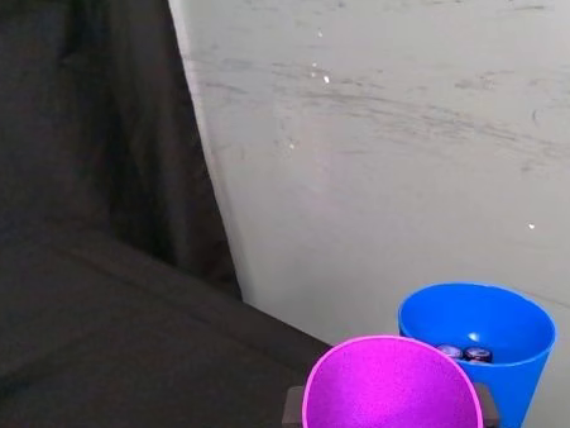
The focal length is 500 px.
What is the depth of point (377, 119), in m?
0.67
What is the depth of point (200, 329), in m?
0.49
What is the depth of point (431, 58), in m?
0.59
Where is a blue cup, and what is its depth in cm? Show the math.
Pixel: (463, 315)
Endpoints: (433, 285), (537, 383)
Size in the image = √((537 − 433)² + (383 − 285)²) = 143 px
True size ≈ 6.1 cm
Distance from the camera = focal length × true size / size in the image = 500 × 6.1 / 143 = 21.3 cm
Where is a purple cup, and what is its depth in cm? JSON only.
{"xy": [391, 408], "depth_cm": 17.0}
